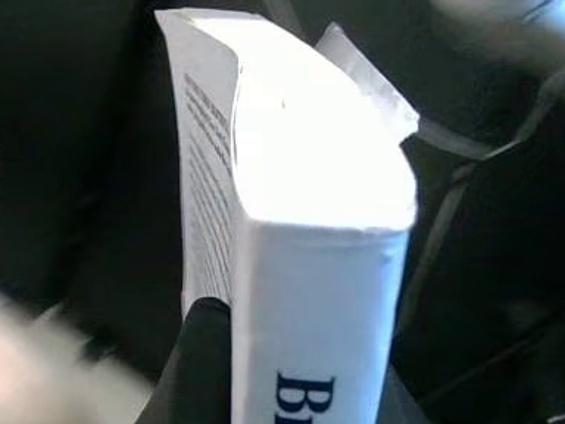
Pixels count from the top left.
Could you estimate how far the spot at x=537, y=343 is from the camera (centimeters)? About 88.0 cm.
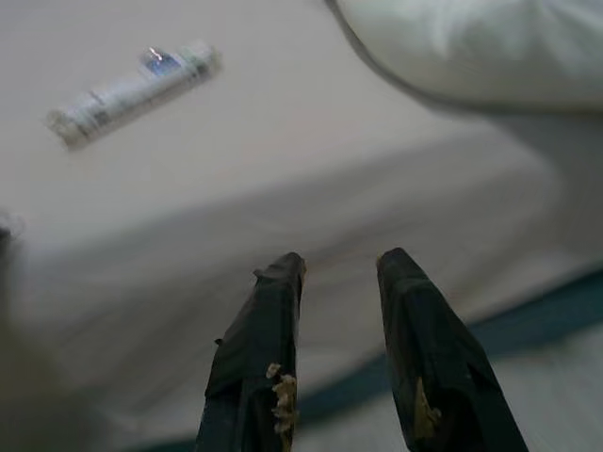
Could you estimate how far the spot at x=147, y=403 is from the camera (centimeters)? About 30.1 cm.
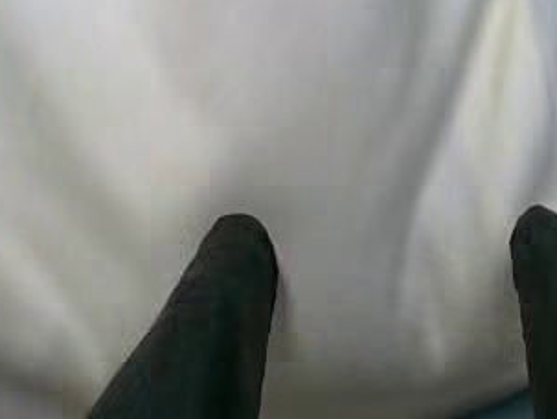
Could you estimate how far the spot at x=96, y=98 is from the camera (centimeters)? About 11.6 cm.
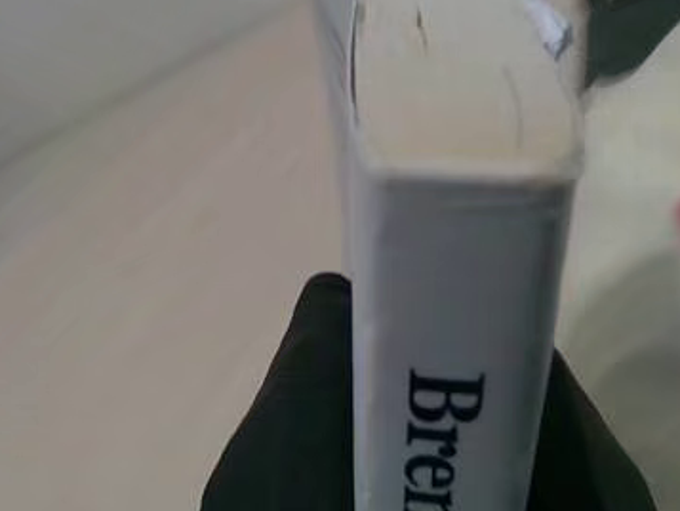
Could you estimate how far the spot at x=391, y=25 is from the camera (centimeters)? About 6.6 cm.
